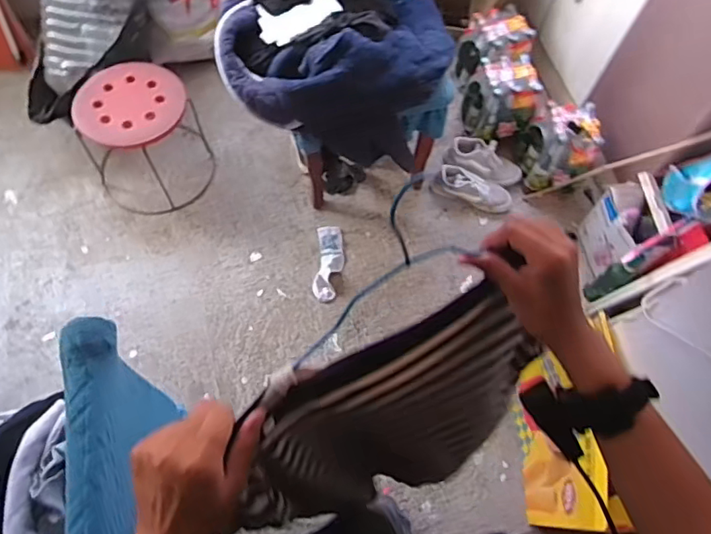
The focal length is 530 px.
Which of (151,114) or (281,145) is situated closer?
(151,114)

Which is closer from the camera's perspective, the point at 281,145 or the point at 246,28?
the point at 246,28

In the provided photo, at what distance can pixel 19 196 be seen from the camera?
1722 mm

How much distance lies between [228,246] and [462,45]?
42.01 inches

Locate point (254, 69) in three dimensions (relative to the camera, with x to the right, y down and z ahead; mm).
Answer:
(-243, -474, 1266)

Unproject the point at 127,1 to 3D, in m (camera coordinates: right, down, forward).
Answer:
(-0.690, -0.805, 1.605)

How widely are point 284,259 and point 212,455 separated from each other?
4.242 ft

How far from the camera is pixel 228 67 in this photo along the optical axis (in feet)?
4.051

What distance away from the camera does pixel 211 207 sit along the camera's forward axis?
68.01 inches

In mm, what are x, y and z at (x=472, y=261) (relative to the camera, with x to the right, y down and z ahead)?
(99, -5, 447)

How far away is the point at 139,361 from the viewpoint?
4.928 ft

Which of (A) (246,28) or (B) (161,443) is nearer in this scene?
(B) (161,443)

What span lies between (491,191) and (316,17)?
2.686ft

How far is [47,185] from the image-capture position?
1740 millimetres

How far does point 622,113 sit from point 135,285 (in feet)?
5.307

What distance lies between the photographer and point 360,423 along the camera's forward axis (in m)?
0.712

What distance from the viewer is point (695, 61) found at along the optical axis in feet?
4.548

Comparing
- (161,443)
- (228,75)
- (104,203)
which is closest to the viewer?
(161,443)

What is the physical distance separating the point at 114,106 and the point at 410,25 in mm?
856

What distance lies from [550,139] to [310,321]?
92.7cm

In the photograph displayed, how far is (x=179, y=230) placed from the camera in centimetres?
168.7

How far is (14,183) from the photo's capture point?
173.6 cm

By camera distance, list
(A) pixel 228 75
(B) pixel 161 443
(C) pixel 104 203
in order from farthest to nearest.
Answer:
(C) pixel 104 203
(A) pixel 228 75
(B) pixel 161 443
